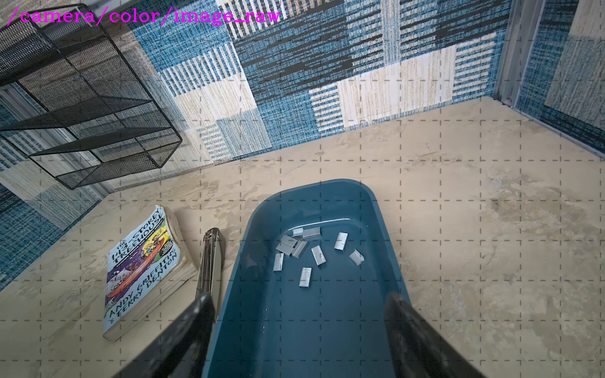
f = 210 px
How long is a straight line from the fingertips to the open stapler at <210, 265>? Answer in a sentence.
The straight-line distance between the gripper tips and the open stapler at <210, 265> is 25.3 cm.

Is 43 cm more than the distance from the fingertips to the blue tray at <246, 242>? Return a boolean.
true

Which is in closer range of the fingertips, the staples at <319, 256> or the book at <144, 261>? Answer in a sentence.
Of the book at <144, 261> and the staples at <319, 256>, the fingertips are closer to the staples.

